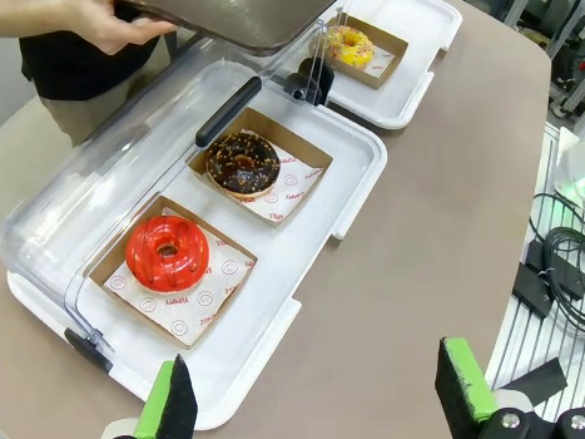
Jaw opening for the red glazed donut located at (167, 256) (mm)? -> 91 millimetres
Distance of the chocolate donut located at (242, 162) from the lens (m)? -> 0.567 metres
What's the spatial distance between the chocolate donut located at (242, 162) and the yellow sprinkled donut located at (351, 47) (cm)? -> 31.2 centimetres
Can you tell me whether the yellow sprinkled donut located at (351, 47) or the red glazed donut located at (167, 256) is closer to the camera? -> the red glazed donut
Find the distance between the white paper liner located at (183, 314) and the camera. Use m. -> 0.484 metres
